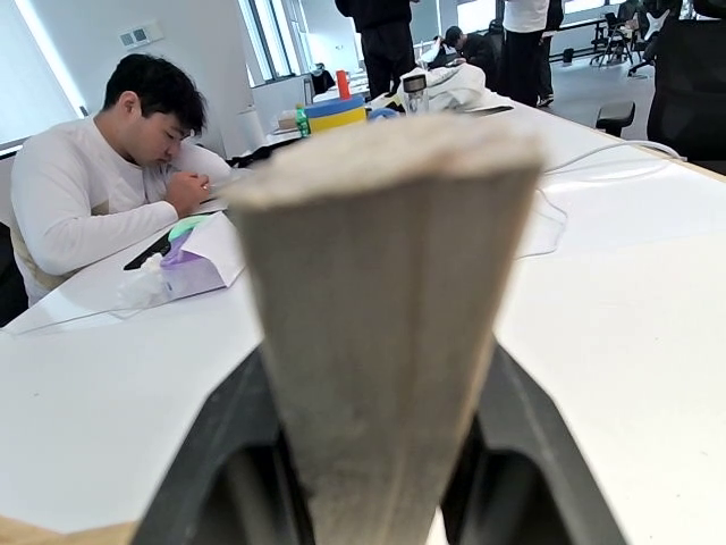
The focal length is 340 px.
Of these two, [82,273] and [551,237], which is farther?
[82,273]

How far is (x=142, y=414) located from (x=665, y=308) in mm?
506

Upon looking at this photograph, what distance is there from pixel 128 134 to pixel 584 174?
107.4cm

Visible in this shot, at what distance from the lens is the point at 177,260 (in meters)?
0.515

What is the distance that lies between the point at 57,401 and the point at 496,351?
506mm

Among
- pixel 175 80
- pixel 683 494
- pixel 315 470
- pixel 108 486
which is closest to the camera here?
pixel 315 470

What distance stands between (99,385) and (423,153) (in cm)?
48.7

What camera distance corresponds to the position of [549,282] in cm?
38.2

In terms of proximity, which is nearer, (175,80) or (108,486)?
(108,486)

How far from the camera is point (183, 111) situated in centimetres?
93.1

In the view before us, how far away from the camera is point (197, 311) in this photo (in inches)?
19.41

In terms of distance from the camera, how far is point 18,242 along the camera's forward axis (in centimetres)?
87.7

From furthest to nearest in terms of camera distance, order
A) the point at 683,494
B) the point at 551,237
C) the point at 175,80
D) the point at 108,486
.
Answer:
1. the point at 175,80
2. the point at 551,237
3. the point at 108,486
4. the point at 683,494

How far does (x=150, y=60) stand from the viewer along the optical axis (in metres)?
0.885

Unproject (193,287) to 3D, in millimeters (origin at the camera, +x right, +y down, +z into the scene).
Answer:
(-271, -1, 531)

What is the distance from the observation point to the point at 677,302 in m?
0.318

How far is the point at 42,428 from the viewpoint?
0.353 metres

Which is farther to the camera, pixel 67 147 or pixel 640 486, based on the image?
pixel 67 147

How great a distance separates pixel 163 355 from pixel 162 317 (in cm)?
10.7

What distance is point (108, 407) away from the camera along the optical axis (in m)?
0.362

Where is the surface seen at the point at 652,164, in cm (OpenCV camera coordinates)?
(48.2, -21.2, 58.6)

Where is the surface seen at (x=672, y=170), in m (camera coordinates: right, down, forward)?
(0.483, -0.188, 0.548)

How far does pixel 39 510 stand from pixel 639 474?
44.3cm
